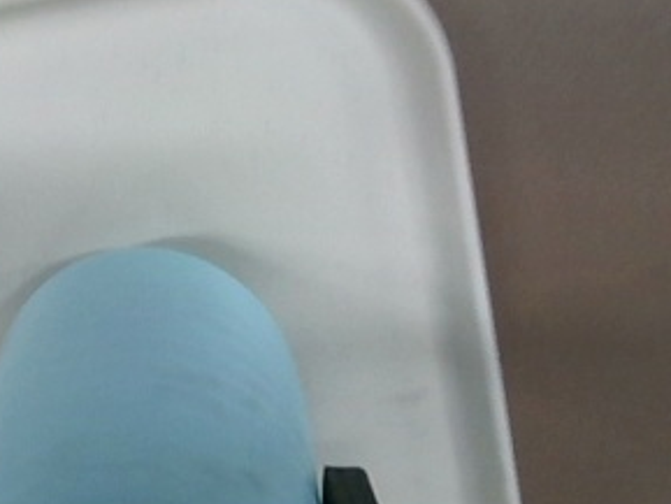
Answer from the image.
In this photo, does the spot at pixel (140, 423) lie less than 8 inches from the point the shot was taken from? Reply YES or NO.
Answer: YES.
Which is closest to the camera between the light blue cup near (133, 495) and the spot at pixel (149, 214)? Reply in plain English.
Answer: Between the spot at pixel (149, 214) and the light blue cup near (133, 495), the nearer to the camera turns out to be the light blue cup near (133, 495).
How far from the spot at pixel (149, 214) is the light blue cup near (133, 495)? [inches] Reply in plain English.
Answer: The vector from the light blue cup near (133, 495) to the spot at pixel (149, 214) has a length of 3.1 inches.
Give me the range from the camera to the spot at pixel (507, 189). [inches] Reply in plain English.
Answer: From the lens, the spot at pixel (507, 189) is about 7.9 inches away.
